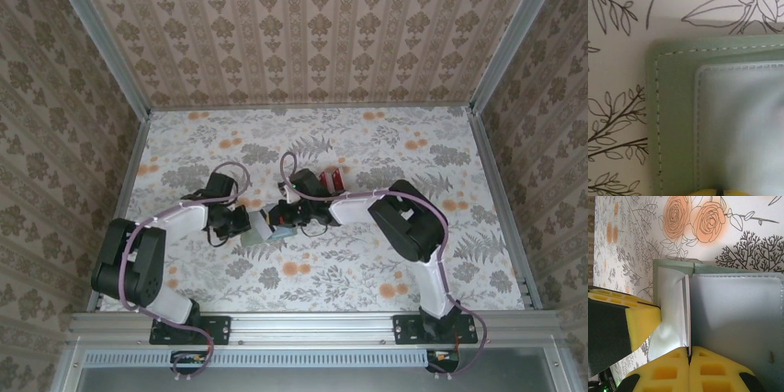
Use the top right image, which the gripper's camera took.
Query: Let me know the depth of the grey-green card holder located at x=674, y=116.
Result: 8.6 cm
Query: Estimate depth: the surface at x=683, y=63.
Result: 8.2 cm
Query: Check whether the distance from the camera to the surface at x=671, y=124 is below 5 cm. (Y/N)
Result: N
Query: Please tell me the depth of the surface at x=614, y=138 as seen from the camera.
Result: 8.4 cm
Query: Looking at this photo, what's the depth of the surface at x=781, y=84?
Result: 9.1 cm
Query: If I'm looking through this camera, how far away is the surface at x=705, y=177?
Result: 9.2 cm
Query: Let me know the depth of the surface at x=736, y=102.
Result: 8.8 cm
